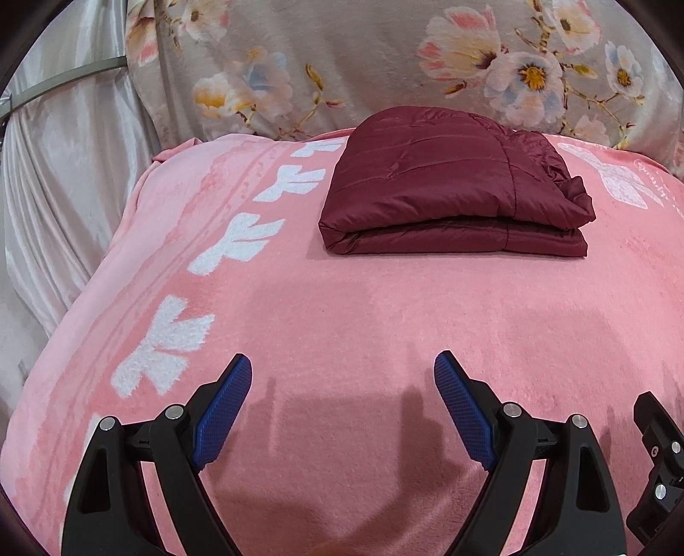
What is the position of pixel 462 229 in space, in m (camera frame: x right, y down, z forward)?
(0.093, -0.046, 0.189)

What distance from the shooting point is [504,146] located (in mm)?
196

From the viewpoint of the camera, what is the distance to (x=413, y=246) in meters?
0.21

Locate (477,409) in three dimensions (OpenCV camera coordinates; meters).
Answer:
(0.043, 0.039, 0.071)

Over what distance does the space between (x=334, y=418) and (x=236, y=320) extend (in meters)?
0.11

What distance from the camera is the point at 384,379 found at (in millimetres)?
139

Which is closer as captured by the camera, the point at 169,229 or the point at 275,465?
the point at 275,465

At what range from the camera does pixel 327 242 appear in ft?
0.73

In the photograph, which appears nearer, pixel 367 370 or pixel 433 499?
pixel 433 499

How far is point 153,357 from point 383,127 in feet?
1.13

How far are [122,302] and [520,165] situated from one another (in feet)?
1.49

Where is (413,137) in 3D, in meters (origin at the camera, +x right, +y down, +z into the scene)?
(0.072, -0.154, 0.233)

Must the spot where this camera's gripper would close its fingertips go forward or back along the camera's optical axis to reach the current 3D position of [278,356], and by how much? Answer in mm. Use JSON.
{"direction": "forward", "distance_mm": 32}

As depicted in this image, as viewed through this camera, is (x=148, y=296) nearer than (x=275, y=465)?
No

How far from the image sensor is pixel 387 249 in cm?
21.2

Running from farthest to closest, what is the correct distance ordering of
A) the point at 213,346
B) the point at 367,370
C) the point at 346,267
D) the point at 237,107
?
the point at 237,107 > the point at 346,267 > the point at 213,346 > the point at 367,370

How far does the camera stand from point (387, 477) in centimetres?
9.9

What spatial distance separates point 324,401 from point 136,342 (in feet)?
0.64

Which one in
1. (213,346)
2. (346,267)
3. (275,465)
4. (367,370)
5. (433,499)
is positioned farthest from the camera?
(346,267)

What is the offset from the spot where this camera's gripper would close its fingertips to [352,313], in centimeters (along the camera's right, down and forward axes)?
(0.6, -1.7, 4.8)

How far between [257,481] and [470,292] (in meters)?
0.18

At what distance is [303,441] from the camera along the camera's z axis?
0.392 feet

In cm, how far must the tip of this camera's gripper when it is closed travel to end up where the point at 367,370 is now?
2.3

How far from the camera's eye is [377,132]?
10.76 inches

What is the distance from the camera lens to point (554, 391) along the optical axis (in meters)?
0.10

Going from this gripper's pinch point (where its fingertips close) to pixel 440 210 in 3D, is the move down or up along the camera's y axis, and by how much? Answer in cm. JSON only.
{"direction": "up", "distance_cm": 9.2}

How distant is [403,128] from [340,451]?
312 mm
